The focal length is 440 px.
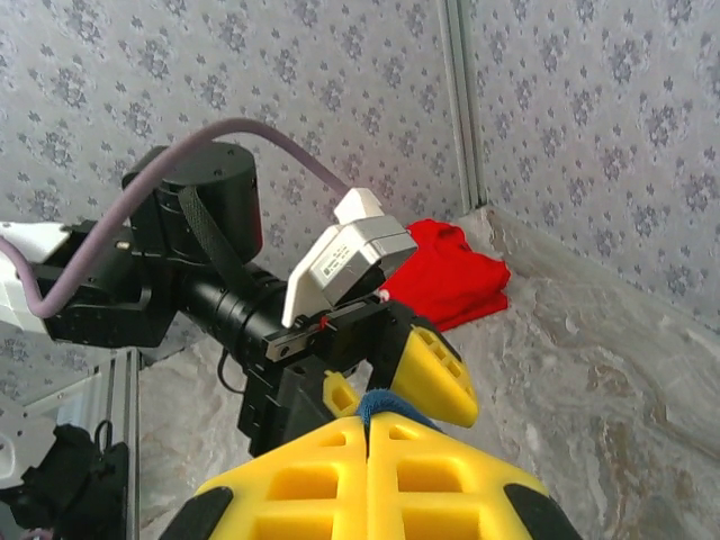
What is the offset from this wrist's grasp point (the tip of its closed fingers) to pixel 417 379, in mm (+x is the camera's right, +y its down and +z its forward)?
(33, 31, 173)

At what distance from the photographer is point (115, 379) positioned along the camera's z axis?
738 mm

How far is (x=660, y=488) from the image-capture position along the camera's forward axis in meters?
0.415

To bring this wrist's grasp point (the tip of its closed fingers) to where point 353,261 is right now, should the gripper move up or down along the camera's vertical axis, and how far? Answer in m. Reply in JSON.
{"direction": "up", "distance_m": 0.040}

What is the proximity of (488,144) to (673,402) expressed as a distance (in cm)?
52.8

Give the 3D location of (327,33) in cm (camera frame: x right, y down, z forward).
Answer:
(-5.2, -36.5, 67.1)

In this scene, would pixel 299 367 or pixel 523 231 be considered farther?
pixel 523 231

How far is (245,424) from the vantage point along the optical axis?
22.8 centimetres

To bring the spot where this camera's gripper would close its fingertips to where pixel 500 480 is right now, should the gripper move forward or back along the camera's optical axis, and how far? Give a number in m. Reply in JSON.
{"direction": "back", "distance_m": 0.029}

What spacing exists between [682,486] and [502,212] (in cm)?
54.0

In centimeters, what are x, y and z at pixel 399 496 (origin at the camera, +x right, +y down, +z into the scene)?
(0.5, 3.2, 6.1)

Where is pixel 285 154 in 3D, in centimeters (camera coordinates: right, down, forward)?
(-12.8, -19.4, 73.4)

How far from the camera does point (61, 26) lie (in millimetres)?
543

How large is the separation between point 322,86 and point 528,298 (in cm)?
46.3

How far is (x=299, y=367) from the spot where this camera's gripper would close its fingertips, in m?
0.116

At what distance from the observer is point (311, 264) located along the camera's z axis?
22.1 cm

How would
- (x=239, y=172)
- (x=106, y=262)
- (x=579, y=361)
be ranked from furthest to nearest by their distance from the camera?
(x=579, y=361), (x=106, y=262), (x=239, y=172)

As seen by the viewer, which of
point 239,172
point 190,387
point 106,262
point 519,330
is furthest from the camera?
point 190,387

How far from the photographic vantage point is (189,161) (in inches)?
9.67

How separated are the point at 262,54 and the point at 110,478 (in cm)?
62.1

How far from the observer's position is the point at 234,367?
690 millimetres

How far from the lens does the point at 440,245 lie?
73.0 centimetres

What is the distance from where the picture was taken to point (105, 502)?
1.700ft

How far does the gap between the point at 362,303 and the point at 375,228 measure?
0.225 feet

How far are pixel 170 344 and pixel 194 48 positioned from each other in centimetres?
49.1

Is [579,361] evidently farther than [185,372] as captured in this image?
No
